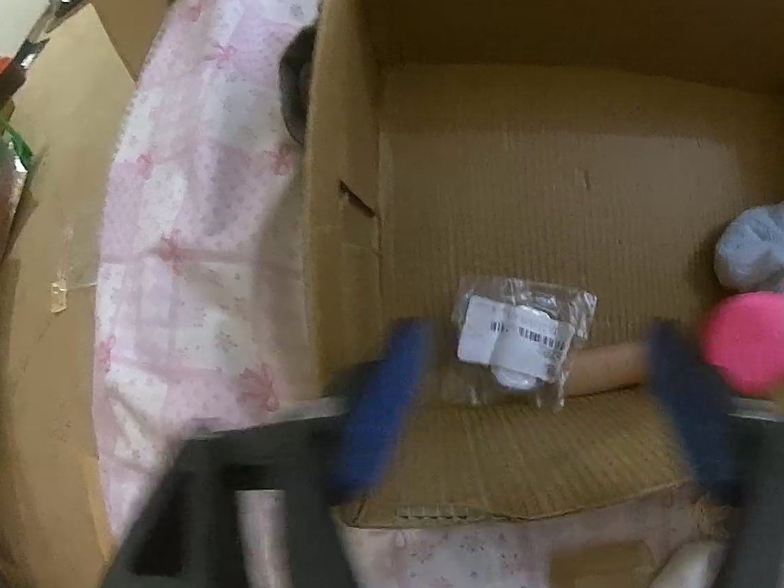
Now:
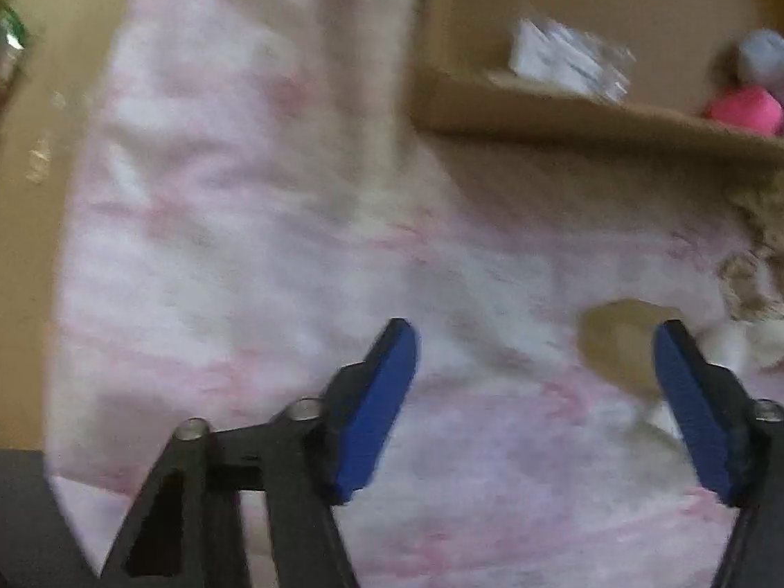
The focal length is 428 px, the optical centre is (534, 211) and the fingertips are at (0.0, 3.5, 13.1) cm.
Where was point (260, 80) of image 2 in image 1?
[228, 380]
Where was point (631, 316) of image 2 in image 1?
[596, 567]
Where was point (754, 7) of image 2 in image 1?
[737, 167]
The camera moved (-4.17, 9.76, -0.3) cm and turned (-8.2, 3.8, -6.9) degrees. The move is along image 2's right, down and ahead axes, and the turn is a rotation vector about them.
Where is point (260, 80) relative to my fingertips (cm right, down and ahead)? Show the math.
Same point in image 1: (228, 380)
Lens distortion: too large to triangulate
Estimated depth ≈ 15.9 cm
Right of the camera ≈ -12.5 cm
Down from the camera ≈ -6.0 cm
From the fingertips = (right, down, depth) − fingertips = (-12.5, -6.0, 15.9) − (0.0, 3.5, 13.1) = (-12.5, -9.5, 2.8) cm
If I closed now, would that point be between the fingertips? no
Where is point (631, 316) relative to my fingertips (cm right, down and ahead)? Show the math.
Same point in image 1: (596, 567)
Lens distortion: too large to triangulate
Estimated depth ≈ 17.6 cm
Right of the camera ≈ 4.2 cm
Down from the camera ≈ 4.5 cm
From the fingertips = (right, down, depth) − fingertips = (4.2, 4.5, 17.6) − (0.0, 3.5, 13.1) = (4.2, 1.0, 4.5) cm
If I closed now, would that point be between the fingertips? no
